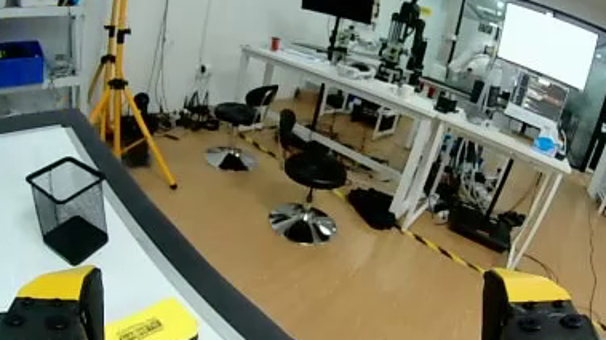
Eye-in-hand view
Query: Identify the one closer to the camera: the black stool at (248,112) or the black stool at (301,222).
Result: The black stool at (301,222)
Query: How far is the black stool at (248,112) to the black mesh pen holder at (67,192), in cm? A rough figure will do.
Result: ~176 cm
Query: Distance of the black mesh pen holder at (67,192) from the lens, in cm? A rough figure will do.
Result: ~36 cm
